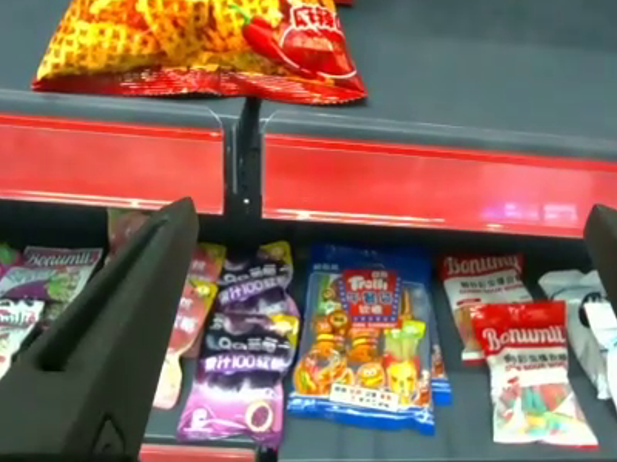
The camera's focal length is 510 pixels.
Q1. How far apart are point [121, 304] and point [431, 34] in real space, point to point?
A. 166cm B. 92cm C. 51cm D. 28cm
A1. D.

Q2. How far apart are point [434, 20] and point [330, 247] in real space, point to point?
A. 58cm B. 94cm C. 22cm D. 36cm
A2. D.

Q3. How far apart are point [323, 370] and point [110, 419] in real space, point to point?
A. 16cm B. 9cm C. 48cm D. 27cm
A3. C.

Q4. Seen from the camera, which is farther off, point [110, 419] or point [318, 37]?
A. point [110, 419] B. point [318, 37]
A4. B.

